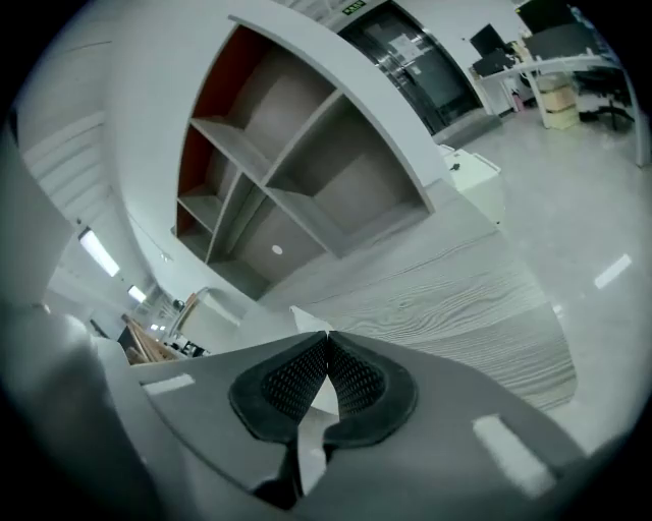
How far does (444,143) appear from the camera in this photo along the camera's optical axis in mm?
1840

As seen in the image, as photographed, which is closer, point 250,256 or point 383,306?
point 383,306

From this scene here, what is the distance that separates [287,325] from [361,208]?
37.8cm

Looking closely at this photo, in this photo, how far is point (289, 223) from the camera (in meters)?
0.534

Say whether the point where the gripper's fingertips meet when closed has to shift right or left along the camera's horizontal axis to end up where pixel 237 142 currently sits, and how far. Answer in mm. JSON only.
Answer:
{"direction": "left", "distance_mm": 223}

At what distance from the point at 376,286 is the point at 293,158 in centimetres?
32.6

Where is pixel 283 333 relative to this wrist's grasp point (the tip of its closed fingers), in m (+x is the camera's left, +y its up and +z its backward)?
(0.103, -0.139, -0.248)

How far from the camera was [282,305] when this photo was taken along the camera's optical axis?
1.577ft

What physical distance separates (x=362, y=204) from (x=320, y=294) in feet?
0.894

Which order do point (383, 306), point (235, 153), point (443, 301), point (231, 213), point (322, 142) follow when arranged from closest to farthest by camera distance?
point (443, 301), point (383, 306), point (235, 153), point (322, 142), point (231, 213)

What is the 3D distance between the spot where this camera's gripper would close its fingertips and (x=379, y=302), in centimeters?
14.1

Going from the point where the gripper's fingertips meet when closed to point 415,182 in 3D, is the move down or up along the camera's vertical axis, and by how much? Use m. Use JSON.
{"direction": "up", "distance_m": 0.189}

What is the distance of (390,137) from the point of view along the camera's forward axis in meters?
0.202

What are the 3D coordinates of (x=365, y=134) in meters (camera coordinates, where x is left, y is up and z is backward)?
(-0.088, 0.286, -0.296)

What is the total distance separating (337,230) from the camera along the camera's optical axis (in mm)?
460

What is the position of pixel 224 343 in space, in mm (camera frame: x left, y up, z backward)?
(739, -621, -896)

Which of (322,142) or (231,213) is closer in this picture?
(322,142)

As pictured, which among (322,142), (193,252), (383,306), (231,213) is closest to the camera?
(383,306)

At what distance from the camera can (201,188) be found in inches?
18.89

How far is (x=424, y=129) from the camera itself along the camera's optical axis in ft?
0.832

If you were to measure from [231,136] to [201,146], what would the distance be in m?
0.145

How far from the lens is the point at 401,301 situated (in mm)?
190

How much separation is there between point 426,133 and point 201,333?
1.468 metres

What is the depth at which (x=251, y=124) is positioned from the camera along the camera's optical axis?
323 millimetres

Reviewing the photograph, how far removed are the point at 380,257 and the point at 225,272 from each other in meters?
0.771

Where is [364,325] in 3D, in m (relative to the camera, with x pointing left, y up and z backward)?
(-0.053, -0.098, -0.208)

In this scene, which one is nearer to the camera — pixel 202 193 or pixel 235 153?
pixel 235 153
